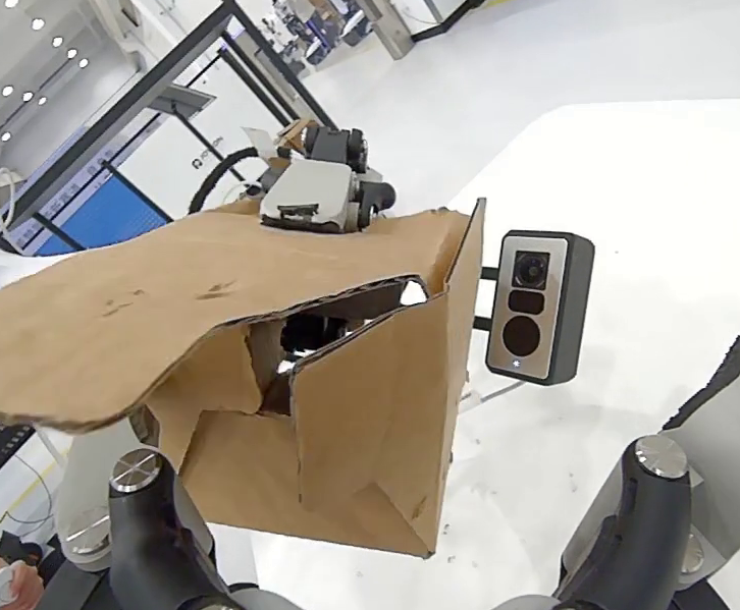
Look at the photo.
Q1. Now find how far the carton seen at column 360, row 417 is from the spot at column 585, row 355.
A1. approx. 28.7 cm

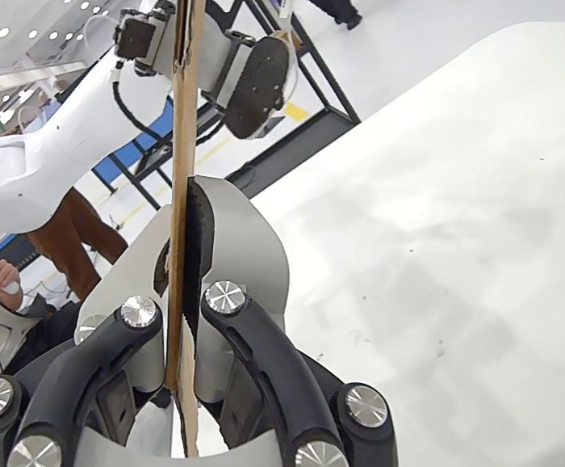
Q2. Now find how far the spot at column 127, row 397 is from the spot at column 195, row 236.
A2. approx. 4.6 cm

